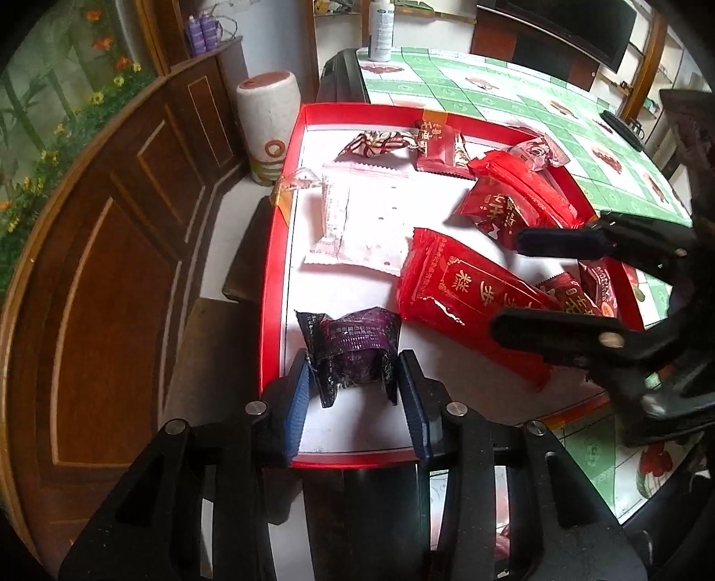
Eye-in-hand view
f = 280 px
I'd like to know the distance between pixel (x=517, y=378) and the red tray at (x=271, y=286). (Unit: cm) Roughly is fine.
14
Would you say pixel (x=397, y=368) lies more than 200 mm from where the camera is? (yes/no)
no
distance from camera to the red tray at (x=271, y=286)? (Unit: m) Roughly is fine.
0.12
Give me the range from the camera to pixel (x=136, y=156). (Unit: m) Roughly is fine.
0.58
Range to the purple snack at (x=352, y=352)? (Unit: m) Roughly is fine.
0.11
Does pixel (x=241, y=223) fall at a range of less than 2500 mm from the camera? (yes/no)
yes
